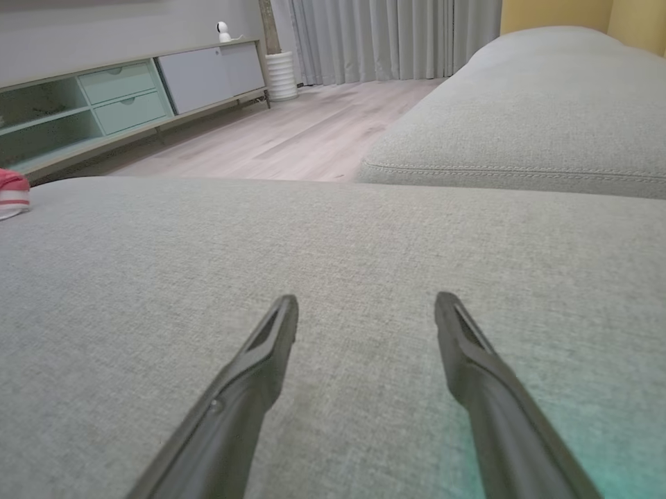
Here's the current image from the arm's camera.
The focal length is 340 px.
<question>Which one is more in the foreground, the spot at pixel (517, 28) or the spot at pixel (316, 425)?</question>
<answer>spot at pixel (316, 425)</answer>
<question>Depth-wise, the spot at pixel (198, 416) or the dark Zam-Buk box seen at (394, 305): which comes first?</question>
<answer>not found</answer>
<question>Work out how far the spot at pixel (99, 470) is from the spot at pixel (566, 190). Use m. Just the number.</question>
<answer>0.406</answer>
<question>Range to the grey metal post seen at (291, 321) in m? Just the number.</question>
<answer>not in view</answer>
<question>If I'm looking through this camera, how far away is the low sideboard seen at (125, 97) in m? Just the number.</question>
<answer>1.944</answer>
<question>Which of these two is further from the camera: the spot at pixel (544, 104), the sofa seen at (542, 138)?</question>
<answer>spot at pixel (544, 104)</answer>
